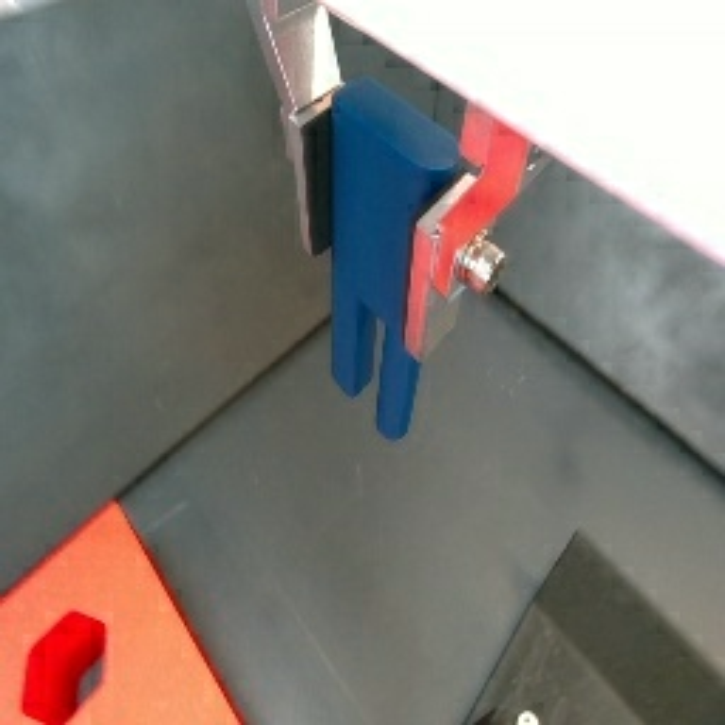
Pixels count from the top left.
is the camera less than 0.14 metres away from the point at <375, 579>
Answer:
Nope.
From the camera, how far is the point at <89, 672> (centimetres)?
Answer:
Around 22.4 centimetres.
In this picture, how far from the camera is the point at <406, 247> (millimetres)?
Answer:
125 millimetres, roughly.
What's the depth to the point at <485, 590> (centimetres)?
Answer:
26.1 centimetres, roughly.
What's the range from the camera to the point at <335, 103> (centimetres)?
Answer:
It's about 12.3 centimetres away.
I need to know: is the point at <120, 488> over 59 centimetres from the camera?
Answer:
Nope.
